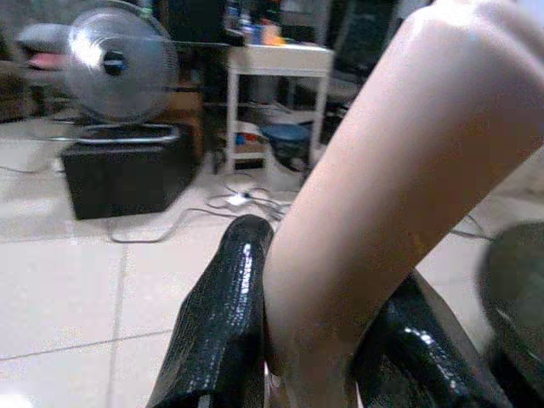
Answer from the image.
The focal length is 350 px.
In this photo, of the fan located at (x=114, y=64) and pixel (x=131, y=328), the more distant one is the fan located at (x=114, y=64).
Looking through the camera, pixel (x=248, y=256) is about 7 centimeters away.
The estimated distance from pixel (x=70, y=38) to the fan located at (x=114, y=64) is 14 centimeters.
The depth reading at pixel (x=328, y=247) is 6 centimeters.
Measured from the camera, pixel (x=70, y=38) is 111 centimeters away.
